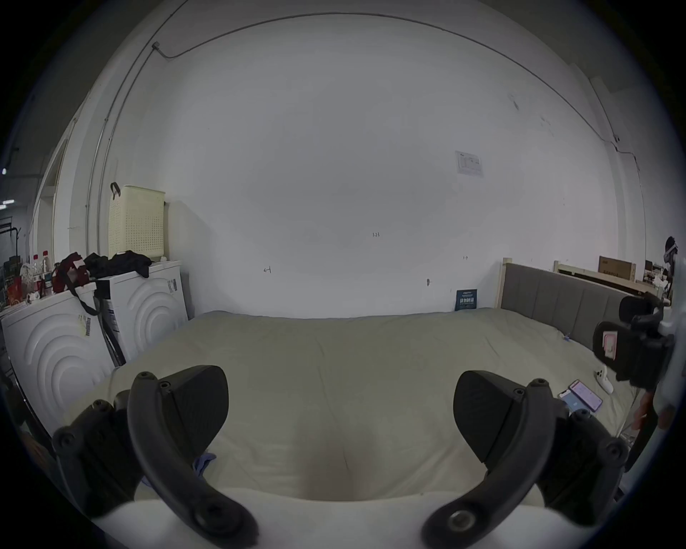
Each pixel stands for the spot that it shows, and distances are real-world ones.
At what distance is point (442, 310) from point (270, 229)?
3.875 ft

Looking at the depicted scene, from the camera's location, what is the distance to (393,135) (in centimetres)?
102.3

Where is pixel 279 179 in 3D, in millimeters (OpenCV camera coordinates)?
(-375, -557, 1059)

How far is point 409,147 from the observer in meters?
1.037

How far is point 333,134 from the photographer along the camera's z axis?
3.340 ft

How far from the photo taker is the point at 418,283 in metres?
1.175

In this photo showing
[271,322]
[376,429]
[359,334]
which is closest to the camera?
[376,429]

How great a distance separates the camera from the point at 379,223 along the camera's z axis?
111.5cm

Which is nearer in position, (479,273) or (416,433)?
(416,433)

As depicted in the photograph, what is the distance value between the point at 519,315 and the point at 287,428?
1299 millimetres

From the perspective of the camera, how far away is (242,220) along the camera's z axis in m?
1.093

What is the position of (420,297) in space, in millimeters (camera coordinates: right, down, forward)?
(473, 138, 1189)

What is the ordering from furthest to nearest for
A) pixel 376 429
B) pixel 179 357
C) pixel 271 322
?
1. pixel 271 322
2. pixel 179 357
3. pixel 376 429

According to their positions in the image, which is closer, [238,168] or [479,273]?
[238,168]

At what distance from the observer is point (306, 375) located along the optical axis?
59.6cm

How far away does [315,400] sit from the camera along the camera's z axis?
0.485m

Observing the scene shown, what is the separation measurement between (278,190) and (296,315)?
74.8 centimetres

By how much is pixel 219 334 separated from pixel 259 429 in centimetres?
59.9

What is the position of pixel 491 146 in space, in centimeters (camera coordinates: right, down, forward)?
(107.2, -93.5, 101.6)

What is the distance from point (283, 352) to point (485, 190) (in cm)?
152.1

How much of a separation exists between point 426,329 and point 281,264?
2.820 feet

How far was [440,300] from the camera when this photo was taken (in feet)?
3.925

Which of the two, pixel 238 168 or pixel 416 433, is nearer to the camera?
pixel 416 433
